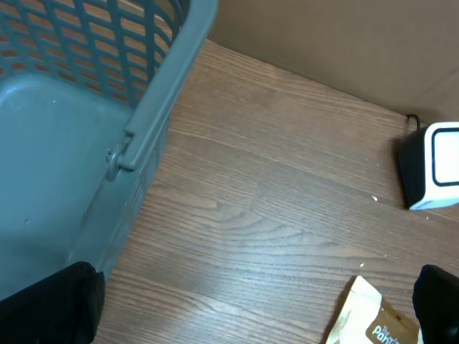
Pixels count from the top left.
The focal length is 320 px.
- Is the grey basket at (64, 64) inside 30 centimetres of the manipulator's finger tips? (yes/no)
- No
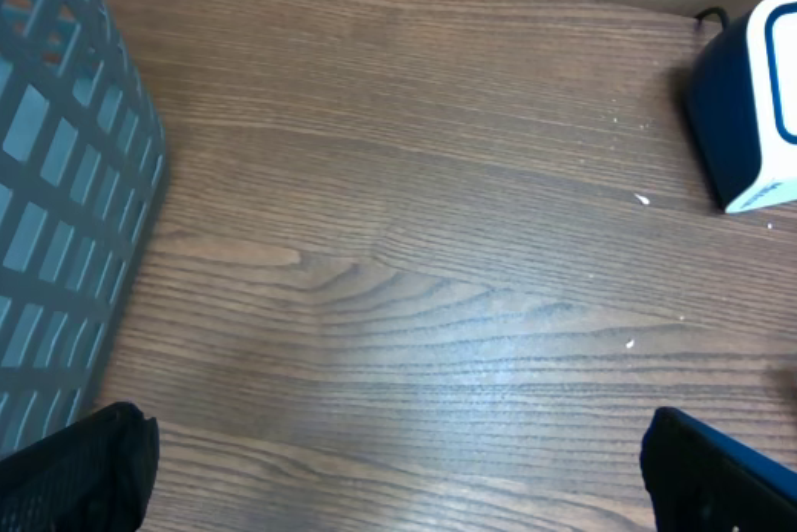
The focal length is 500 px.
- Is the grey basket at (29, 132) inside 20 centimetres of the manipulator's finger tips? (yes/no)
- Yes
